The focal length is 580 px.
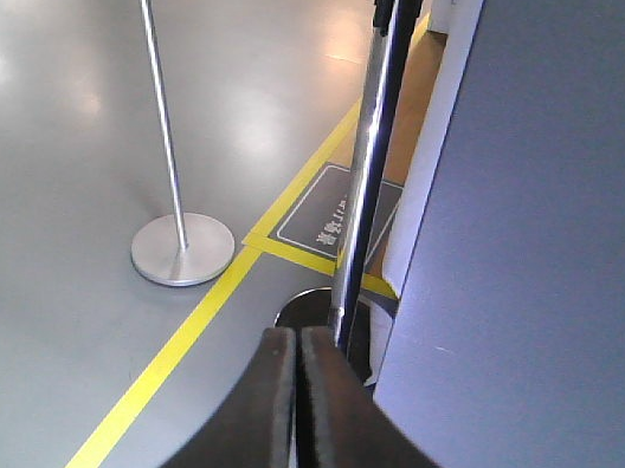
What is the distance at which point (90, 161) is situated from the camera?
2.044 meters

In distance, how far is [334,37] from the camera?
2.985 metres

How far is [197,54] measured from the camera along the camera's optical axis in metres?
2.761

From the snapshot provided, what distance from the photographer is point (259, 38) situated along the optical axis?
293.8 cm

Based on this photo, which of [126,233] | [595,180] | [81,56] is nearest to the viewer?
[595,180]

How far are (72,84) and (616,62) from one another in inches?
96.01

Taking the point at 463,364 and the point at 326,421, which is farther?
the point at 463,364

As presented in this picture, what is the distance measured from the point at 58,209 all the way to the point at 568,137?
1674 mm

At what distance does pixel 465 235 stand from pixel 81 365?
3.620ft

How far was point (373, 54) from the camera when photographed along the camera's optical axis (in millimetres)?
903

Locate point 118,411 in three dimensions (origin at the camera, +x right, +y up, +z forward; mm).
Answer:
(-431, -397, 1308)

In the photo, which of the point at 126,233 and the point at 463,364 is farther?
the point at 126,233

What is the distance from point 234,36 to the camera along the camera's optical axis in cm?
295.4

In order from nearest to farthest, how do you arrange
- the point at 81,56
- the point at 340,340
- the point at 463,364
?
the point at 463,364
the point at 340,340
the point at 81,56

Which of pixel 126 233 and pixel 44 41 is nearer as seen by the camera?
pixel 126 233

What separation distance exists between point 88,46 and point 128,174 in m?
1.133

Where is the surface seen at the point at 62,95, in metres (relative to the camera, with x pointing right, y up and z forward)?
(-1.036, 0.576, 2.404)

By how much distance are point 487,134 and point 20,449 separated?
1.177m

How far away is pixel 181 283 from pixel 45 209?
58.7cm

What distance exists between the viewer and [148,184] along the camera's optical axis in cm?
195.5

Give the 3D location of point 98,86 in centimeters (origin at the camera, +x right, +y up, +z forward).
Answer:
(-90.8, 62.7, 247.1)

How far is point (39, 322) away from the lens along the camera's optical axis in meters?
1.487

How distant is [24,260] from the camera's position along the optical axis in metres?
1.651
